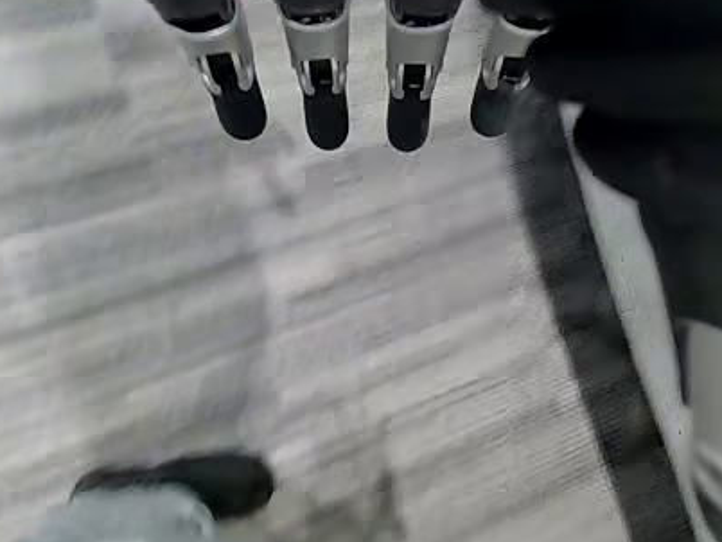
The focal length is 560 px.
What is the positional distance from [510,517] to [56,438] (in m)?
0.475

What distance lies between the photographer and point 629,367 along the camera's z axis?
66.0cm

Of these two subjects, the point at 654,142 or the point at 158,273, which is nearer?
the point at 654,142

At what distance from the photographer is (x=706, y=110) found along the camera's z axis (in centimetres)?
5.8

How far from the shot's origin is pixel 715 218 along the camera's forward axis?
0.064 m

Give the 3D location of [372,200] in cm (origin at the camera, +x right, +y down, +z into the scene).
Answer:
(1.3, -7.8, 61.7)

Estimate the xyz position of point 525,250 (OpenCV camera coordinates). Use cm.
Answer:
(19.3, -2.4, 64.5)

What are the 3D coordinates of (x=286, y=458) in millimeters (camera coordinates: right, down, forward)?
(-76, 193, 590)

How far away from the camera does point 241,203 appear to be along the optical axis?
0.593m

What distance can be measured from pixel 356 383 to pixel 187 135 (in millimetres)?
310

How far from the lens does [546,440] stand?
639 mm

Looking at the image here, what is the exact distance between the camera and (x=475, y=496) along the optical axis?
622 mm

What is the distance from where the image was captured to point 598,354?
65.5 centimetres

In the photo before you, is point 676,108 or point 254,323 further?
point 254,323

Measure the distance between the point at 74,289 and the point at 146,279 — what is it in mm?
64

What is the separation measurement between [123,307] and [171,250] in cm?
7.1

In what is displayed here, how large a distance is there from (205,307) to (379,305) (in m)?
0.179

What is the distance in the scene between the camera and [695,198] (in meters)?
0.064

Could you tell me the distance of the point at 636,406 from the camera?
26.00 inches

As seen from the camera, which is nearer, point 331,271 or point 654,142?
point 654,142

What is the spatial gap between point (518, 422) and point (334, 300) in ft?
0.831
